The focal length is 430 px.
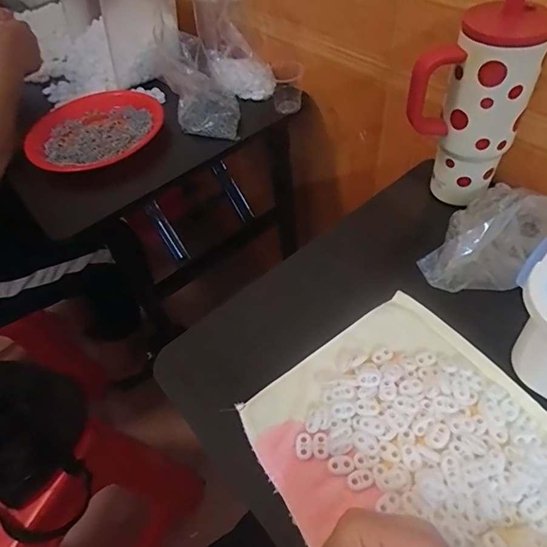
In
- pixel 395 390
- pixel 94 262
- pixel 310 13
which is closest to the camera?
pixel 395 390

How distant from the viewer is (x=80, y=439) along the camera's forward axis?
716 mm

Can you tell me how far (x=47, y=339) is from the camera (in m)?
1.163

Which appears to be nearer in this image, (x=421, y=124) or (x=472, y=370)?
(x=472, y=370)

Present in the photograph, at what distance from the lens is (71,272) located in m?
0.951

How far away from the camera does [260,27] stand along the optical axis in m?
0.827

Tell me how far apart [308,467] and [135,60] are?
0.801m

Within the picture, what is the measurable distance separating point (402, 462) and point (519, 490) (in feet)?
0.291

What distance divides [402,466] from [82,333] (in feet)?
3.451

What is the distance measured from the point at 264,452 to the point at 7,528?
0.505 metres

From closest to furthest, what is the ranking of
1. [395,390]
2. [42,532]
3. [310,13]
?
1. [395,390]
2. [42,532]
3. [310,13]

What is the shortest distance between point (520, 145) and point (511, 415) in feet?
1.248

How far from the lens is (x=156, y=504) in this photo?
103.8 centimetres

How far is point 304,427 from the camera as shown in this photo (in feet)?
1.288

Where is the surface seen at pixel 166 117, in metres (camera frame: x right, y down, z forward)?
(-0.193, -0.281, 0.770)

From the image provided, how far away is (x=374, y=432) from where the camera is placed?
0.380m

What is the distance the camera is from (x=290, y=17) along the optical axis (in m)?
0.795

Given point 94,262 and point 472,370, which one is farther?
point 94,262

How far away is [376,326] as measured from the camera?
0.458 metres

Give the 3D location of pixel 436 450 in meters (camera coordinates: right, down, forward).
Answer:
(0.141, 0.153, 0.369)

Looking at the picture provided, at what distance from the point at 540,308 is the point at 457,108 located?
250mm

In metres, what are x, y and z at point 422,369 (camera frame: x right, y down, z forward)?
(0.146, 0.093, 0.417)

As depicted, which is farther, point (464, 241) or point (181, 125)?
point (181, 125)
